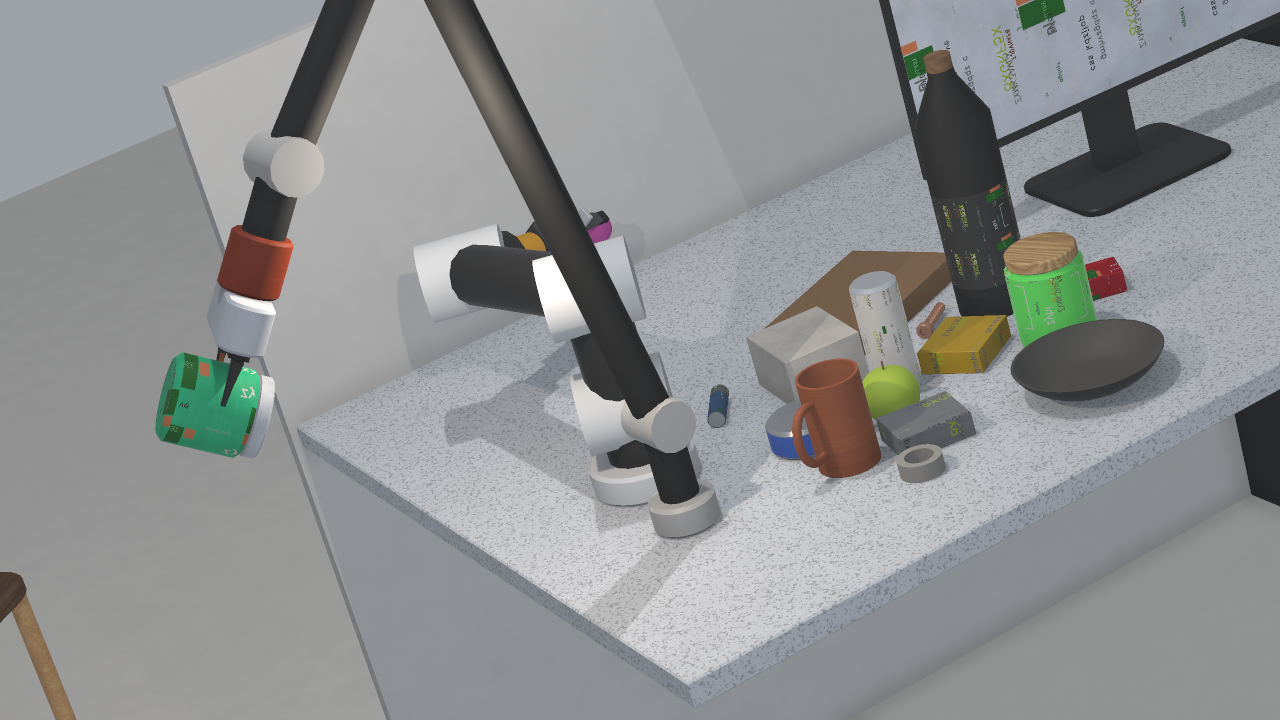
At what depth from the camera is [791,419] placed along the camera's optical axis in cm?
325.3

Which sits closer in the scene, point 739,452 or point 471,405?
point 739,452

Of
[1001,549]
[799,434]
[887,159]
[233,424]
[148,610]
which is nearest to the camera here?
[233,424]

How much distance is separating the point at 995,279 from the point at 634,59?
637mm

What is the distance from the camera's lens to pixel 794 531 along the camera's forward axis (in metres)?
3.10

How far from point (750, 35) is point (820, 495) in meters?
0.92

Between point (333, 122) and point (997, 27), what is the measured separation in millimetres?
803

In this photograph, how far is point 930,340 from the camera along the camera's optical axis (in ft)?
11.02

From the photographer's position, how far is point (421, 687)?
3.87 m

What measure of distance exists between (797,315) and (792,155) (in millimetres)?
566

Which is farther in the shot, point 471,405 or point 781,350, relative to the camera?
point 471,405

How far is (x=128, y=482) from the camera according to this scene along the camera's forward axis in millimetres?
5667

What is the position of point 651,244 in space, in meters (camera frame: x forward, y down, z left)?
(3.878, -0.149, -0.015)

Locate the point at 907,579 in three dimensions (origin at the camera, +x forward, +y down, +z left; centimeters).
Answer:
(297.3, 21.7, -26.5)

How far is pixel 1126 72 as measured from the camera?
12.038 feet

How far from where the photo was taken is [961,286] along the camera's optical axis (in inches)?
135.04

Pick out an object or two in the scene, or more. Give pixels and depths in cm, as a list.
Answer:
- can (883, 322): 327.3 cm
- box (926, 423): 317.4 cm

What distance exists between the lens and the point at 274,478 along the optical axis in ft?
18.05
